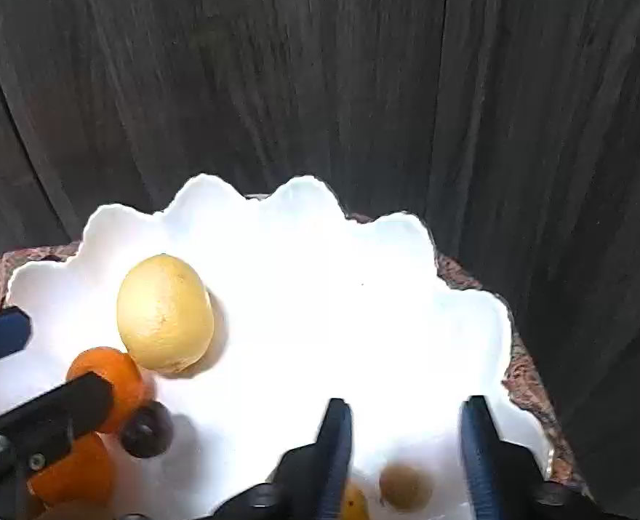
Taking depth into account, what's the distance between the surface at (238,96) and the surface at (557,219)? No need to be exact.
Around 28 cm, point to point.
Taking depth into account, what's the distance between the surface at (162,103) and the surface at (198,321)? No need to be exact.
Around 23 cm, point to point.
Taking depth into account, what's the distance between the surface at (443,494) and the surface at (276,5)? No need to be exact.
Around 35 cm, point to point.
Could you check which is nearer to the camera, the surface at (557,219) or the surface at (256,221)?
The surface at (256,221) is closer to the camera.
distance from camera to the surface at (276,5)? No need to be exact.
About 32 cm.
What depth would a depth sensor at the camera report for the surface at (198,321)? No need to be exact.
The camera is 22 cm from the surface at (198,321).
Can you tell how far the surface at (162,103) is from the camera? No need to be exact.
Roughly 36 cm.
